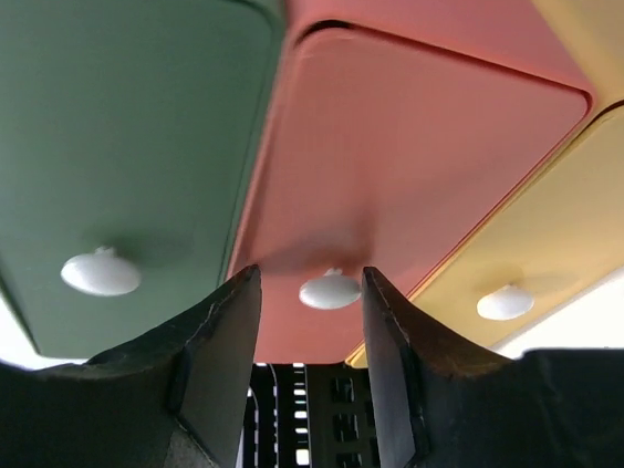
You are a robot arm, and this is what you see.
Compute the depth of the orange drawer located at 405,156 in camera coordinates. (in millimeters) 106 millimeters.
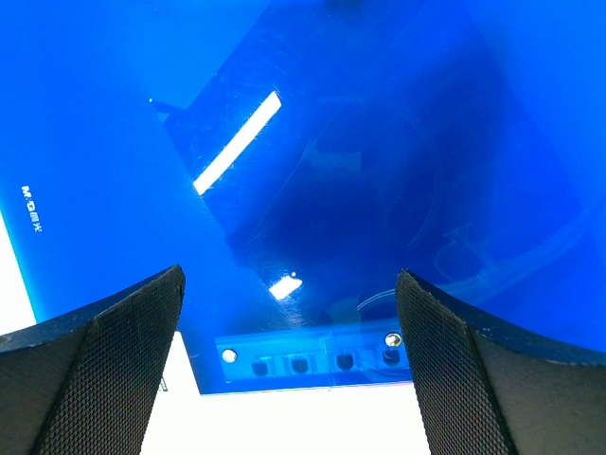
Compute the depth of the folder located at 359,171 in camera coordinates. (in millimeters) 168 millimeters.
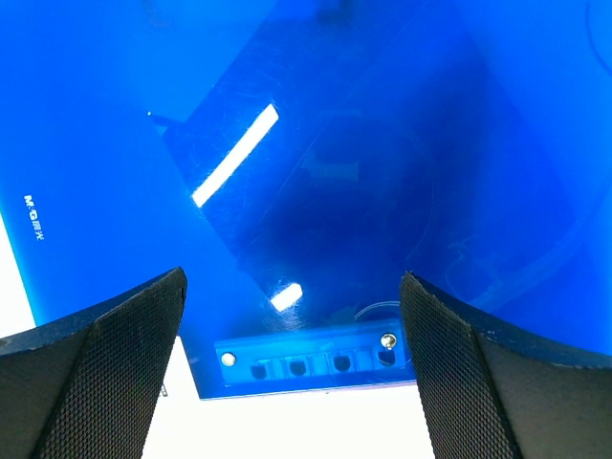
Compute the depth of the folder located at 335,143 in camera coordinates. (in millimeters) 174 millimeters.
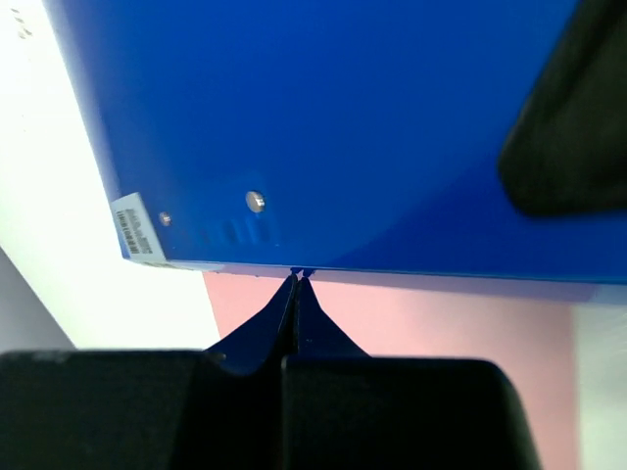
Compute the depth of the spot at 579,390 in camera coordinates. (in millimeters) 178 millimeters.
